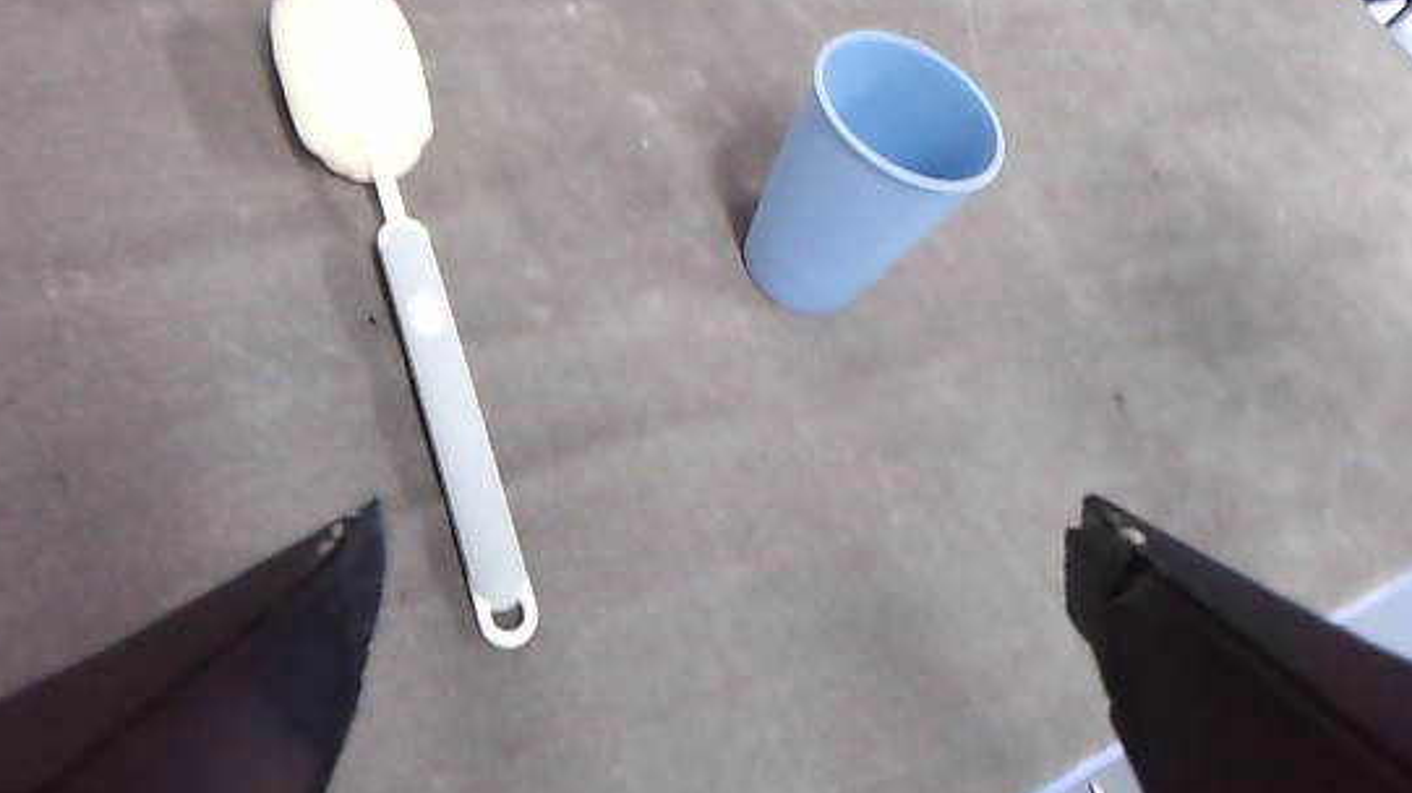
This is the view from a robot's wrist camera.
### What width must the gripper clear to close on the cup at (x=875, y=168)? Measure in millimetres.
72 mm

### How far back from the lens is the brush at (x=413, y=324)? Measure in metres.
0.430 m

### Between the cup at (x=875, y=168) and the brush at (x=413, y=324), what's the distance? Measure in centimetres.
17.7 cm

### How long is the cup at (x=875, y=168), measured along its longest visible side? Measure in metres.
0.123 m

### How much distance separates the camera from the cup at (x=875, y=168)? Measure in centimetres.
42.8 cm

